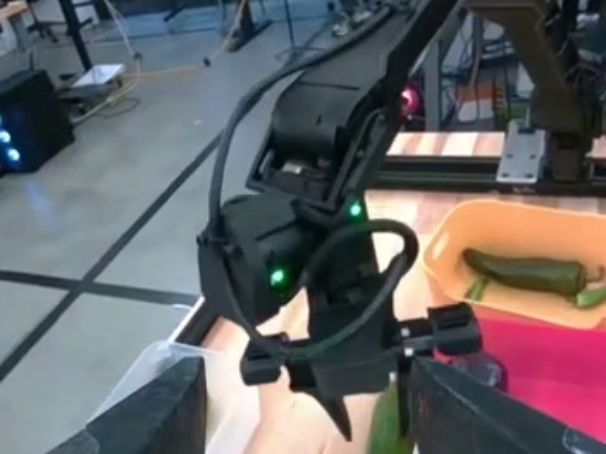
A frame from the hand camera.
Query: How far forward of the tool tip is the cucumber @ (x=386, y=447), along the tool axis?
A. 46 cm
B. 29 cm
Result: B. 29 cm
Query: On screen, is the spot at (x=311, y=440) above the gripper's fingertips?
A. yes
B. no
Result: B. no
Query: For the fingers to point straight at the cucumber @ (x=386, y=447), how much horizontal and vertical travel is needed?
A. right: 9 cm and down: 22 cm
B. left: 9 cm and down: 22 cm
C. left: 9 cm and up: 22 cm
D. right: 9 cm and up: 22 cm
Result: A. right: 9 cm and down: 22 cm
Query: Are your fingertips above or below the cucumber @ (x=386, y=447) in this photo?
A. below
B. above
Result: B. above
